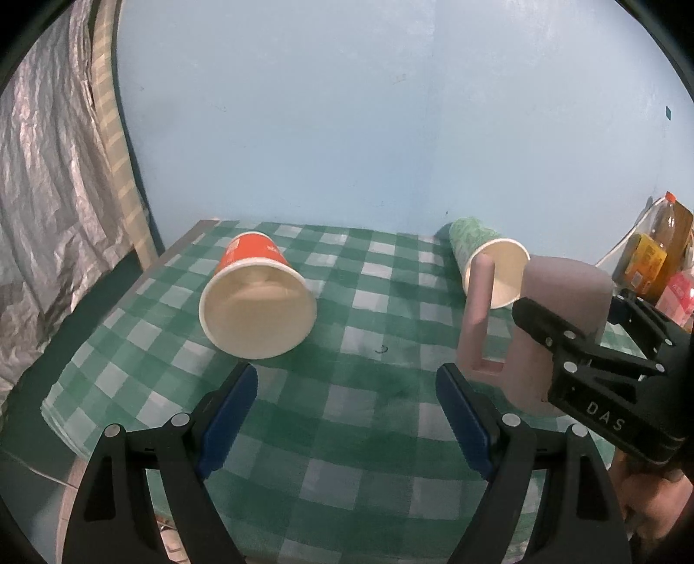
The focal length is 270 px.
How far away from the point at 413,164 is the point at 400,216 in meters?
0.083

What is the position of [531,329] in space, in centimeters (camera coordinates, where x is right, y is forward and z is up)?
(10.1, 11.9, -2.0)

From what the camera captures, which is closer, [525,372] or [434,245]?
[525,372]

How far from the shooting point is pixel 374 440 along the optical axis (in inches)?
6.37

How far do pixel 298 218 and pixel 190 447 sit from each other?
0.383 metres

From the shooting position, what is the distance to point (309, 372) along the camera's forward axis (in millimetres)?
202

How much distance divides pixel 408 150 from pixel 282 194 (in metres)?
0.198

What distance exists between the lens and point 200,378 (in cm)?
18.5

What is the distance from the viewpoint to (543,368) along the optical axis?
4.66 inches

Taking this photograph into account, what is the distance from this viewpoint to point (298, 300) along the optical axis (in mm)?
203

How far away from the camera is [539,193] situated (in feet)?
1.073

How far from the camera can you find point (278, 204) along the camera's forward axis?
0.394 m

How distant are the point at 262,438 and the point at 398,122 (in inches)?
14.97

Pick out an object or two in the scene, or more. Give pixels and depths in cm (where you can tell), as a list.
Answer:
- silver curtain [48,194]
- handle [476,321]: 16.7 cm
- orange paper cup [256,294]: 21.2 cm
- green paper cup [511,269]: 26.6 cm
- blue wall [390,130]: 31.0 cm
- green checked tablecloth [347,433]: 16.5 cm

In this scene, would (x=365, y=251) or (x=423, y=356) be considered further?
(x=365, y=251)

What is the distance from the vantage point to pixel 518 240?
0.387m

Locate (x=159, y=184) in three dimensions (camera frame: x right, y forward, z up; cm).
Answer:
(-34.2, 37.3, 20.0)

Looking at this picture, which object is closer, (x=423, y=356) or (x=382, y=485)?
(x=382, y=485)
